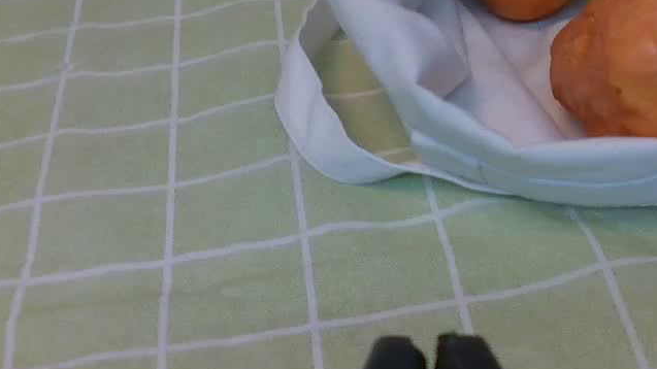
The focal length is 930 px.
How far is the point at x=352, y=177 from where the picture was taken (cm)?
Answer: 34.2 centimeters.
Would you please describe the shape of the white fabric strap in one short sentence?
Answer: The strap curves into an open loop.
I want to know how far the bag strap seen at x=306, y=121 is from the camera. Report lengths in cm.
Answer: 34.6 centimeters.
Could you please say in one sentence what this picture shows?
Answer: The picture shows a white cloth bag with rounded orange items on it, lying on a pale green cloth with a white grid pattern, with dark gripper tips at the bottom edge.
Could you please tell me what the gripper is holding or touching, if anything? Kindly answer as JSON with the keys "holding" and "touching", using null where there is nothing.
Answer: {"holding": null, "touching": null}
